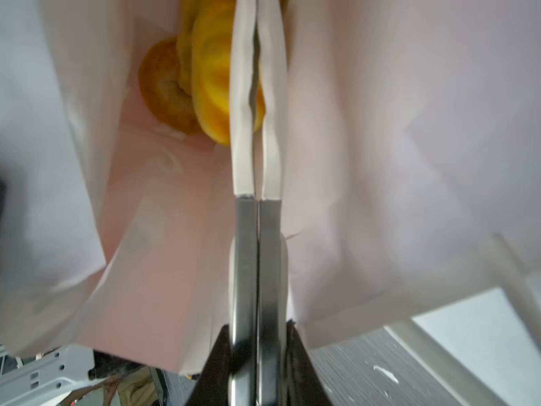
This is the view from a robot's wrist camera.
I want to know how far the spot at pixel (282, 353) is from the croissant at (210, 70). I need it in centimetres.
13.4 cm
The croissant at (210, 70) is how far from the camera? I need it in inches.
5.1 in
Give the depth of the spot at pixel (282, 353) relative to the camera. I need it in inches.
2.9 in
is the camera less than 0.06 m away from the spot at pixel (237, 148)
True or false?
False
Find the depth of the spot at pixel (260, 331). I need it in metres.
0.074 m
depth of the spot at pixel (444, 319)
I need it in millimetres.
131 mm
